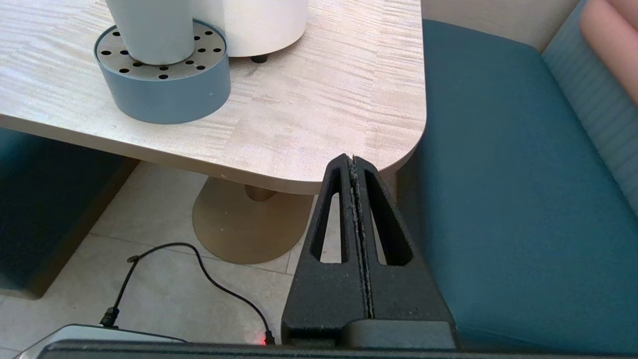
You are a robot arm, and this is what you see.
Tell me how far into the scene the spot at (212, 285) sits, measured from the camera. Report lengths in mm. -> 907 mm
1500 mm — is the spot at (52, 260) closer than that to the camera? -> Yes
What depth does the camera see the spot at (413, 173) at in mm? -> 817 mm
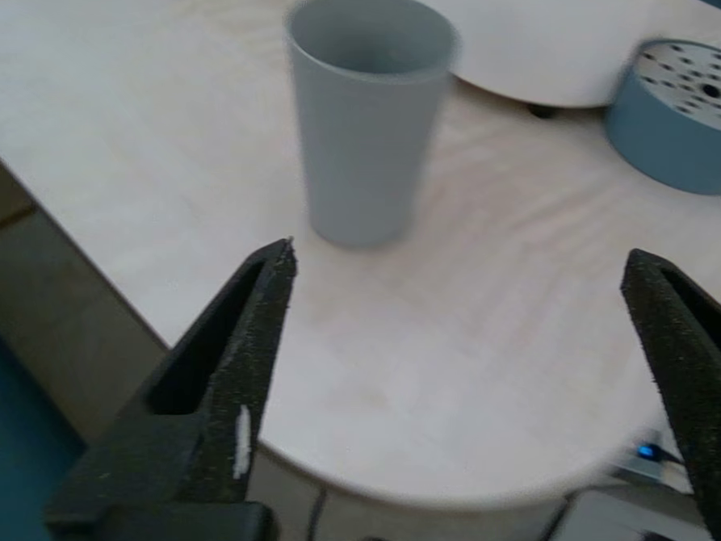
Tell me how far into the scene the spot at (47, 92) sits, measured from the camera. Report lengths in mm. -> 395 mm
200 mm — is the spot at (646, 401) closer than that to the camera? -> No
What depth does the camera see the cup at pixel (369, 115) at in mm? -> 232 mm
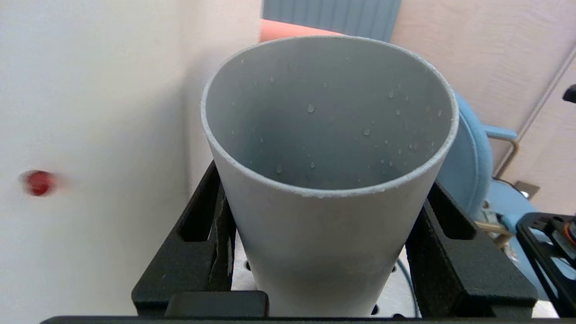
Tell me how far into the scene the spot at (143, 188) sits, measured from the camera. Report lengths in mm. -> 113 mm
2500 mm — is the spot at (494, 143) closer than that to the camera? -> Yes
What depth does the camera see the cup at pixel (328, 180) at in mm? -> 152 mm
